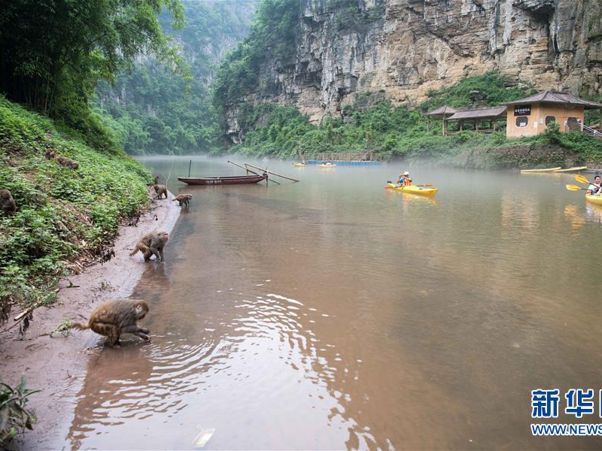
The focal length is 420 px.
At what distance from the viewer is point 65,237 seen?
7.26 m

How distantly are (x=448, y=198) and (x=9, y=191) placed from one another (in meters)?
15.3

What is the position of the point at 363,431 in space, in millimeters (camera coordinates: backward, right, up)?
(-3728, 556, -1818)

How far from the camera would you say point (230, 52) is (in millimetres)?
79582

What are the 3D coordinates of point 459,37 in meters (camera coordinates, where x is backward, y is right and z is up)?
(-45.58, 17.21, 20.38)

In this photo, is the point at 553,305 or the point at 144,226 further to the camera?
the point at 144,226

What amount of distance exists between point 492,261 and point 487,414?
521 cm

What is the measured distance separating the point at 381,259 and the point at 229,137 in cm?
7503

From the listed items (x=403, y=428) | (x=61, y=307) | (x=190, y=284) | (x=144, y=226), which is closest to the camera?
(x=403, y=428)

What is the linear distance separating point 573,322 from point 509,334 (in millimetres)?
1069

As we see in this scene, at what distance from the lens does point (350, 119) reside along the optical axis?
5471 centimetres

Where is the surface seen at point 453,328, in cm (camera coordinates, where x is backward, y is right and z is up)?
(-555, 201, -137)

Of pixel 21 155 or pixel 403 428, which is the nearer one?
pixel 403 428

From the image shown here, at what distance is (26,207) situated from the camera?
23.1 ft

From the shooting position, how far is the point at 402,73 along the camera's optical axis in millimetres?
50634

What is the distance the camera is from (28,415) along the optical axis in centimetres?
342

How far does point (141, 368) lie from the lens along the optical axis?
15.2ft

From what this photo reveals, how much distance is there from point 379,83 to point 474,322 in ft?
169

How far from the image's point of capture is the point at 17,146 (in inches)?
413

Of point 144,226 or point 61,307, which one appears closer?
point 61,307

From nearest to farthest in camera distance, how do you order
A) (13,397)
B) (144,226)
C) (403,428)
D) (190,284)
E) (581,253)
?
(13,397) → (403,428) → (190,284) → (581,253) → (144,226)

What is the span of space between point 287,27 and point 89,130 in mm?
53659

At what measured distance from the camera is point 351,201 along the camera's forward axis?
17799 millimetres
